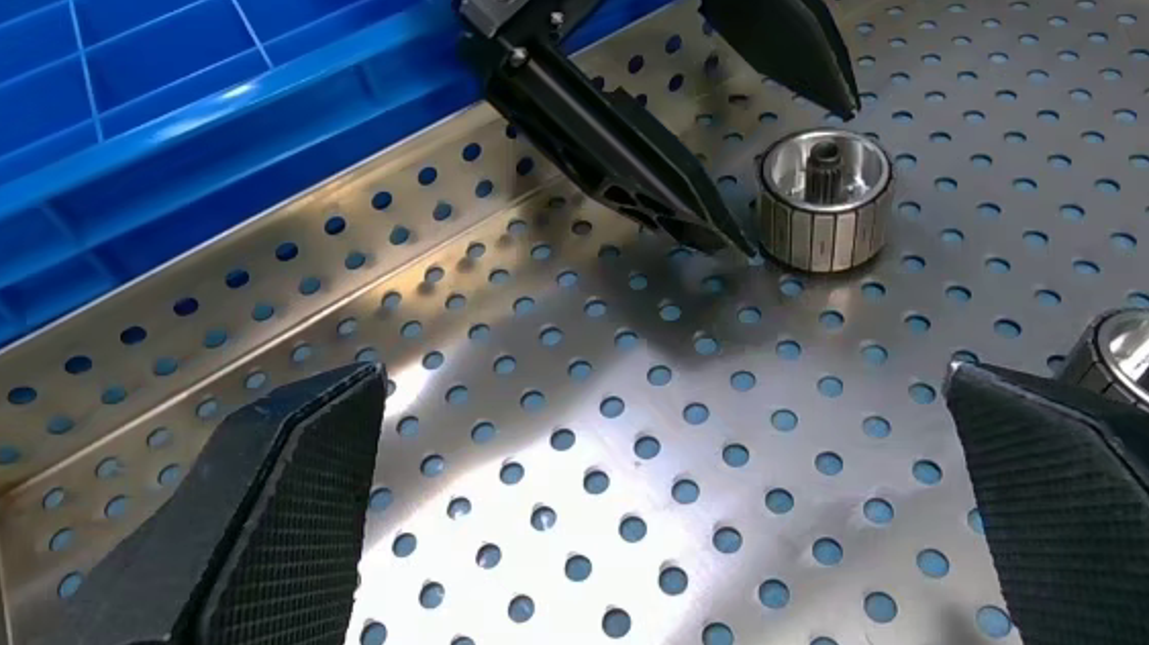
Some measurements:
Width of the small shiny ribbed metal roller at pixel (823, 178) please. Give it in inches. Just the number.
1.3
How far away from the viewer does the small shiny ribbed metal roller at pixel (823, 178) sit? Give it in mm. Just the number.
207
